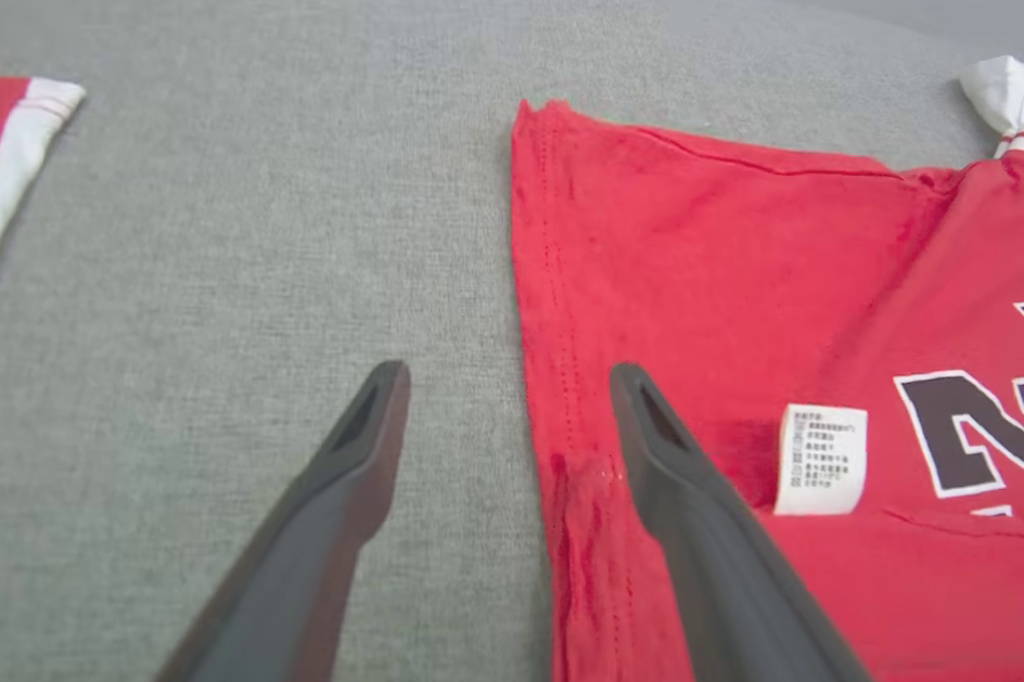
When you look at this photo, can you tell me which of the two, the red garment at (796, 277) or the label at (820, 428), is positioned farther away from the camera that took it?
[A] the red garment
[B] the label
[A] the red garment
